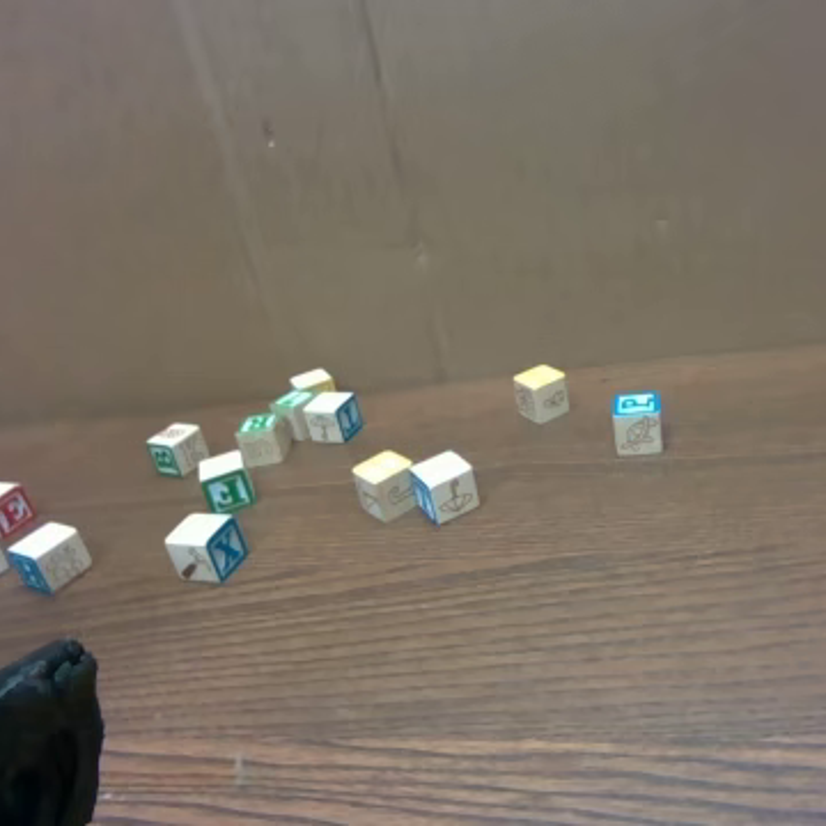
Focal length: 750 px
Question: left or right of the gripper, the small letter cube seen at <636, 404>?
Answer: right

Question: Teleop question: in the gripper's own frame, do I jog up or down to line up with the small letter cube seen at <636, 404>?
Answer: down

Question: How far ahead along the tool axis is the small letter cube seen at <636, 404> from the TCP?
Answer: about 0.369 metres

